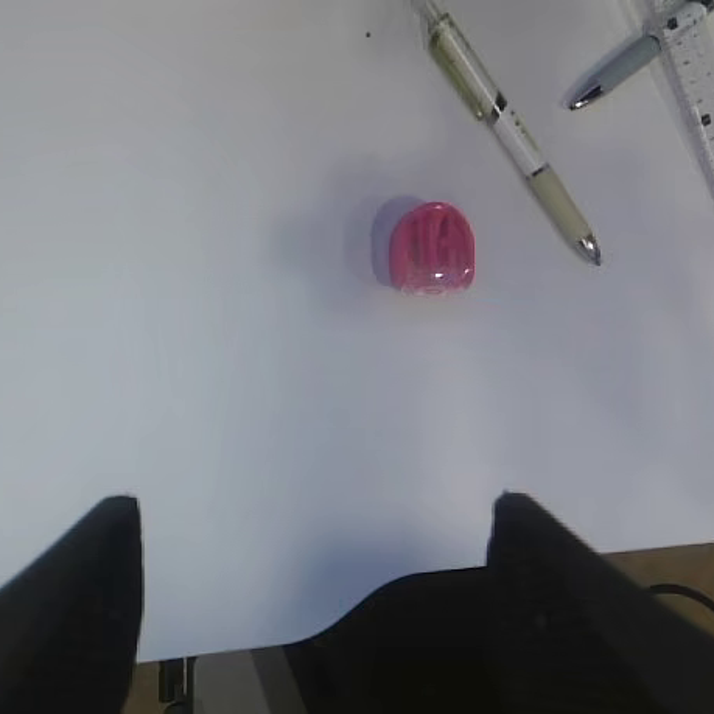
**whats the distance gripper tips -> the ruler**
36.6 centimeters

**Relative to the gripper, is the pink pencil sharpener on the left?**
no

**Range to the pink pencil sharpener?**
34.4 centimeters

